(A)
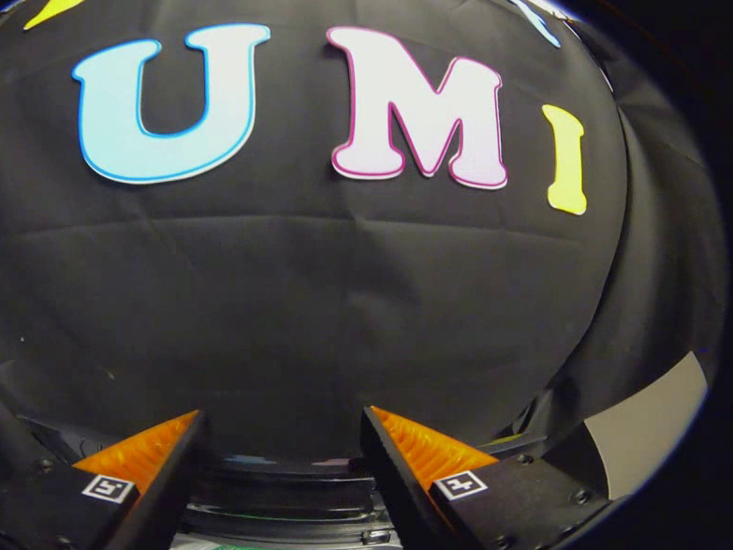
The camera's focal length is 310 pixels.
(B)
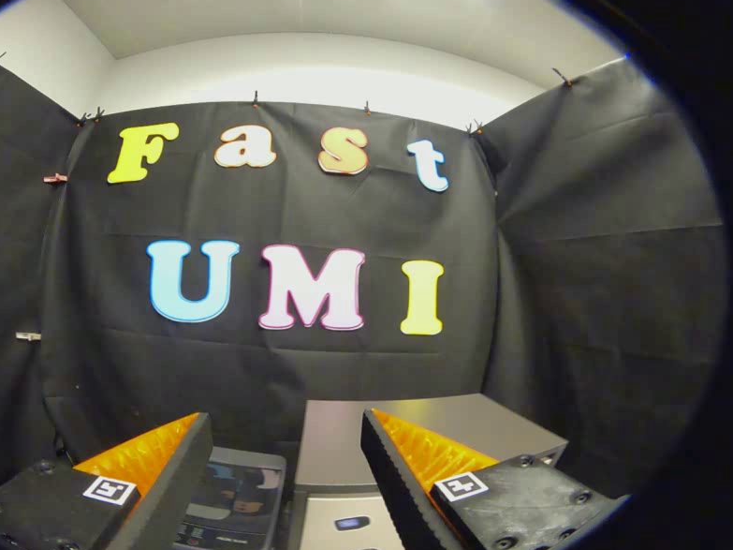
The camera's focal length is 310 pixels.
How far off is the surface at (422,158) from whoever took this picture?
111.3 cm
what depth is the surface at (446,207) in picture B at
109.1 cm
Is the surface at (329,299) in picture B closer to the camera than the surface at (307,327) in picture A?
no
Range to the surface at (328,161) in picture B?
98.1 cm
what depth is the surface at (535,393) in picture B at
88.7 cm
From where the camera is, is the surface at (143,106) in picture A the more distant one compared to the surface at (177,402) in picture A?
no
